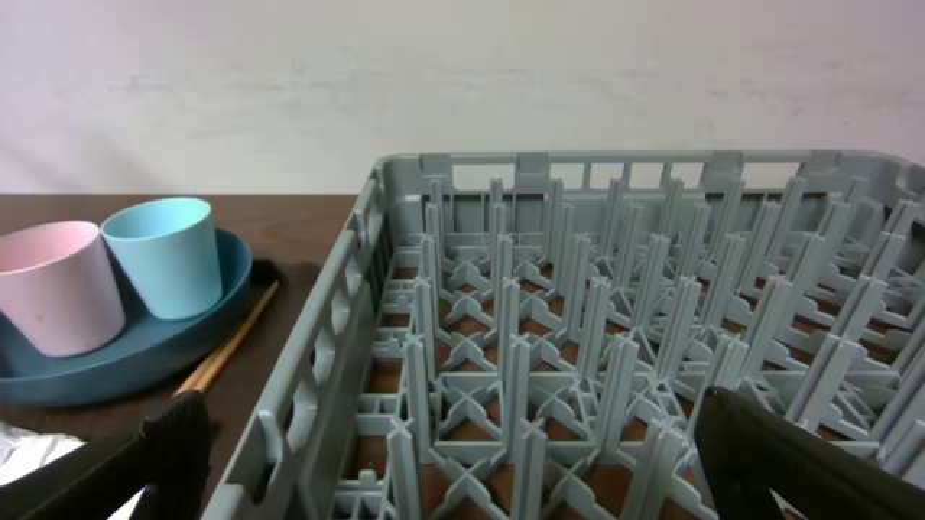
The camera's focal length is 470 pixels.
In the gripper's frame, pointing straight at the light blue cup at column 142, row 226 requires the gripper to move down.
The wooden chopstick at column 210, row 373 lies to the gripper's left.
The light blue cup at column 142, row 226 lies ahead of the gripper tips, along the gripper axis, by 0.28 m.
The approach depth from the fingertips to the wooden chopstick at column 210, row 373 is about 0.19 m.
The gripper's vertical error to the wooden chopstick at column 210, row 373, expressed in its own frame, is 0.14 m down.
